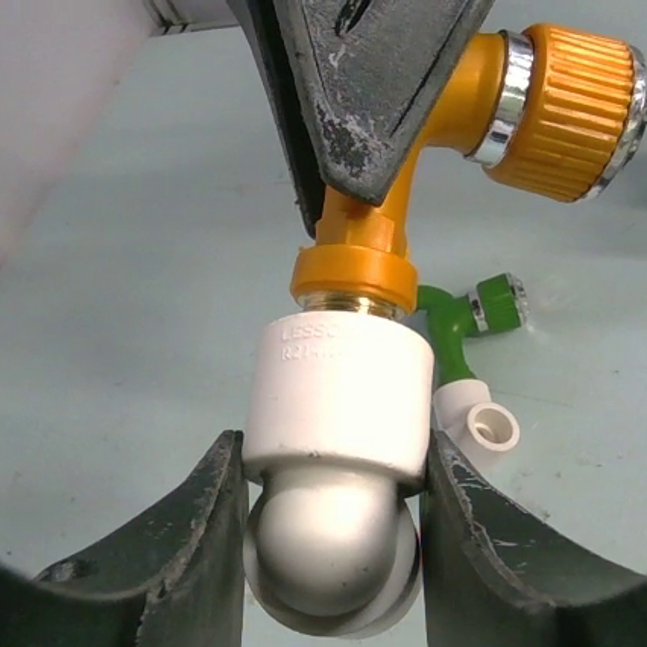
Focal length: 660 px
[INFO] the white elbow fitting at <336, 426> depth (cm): 11
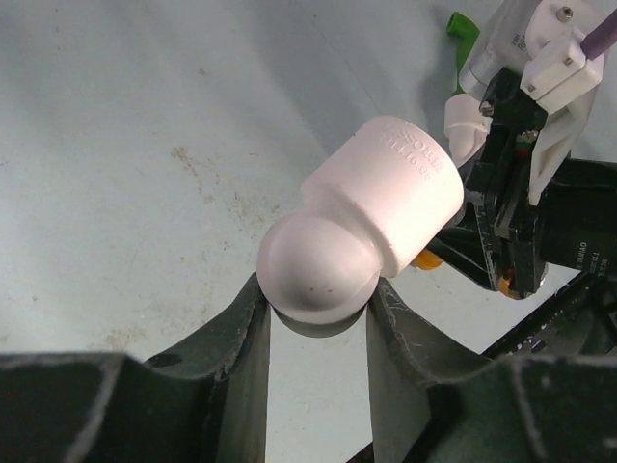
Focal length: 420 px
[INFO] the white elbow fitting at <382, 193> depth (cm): 10
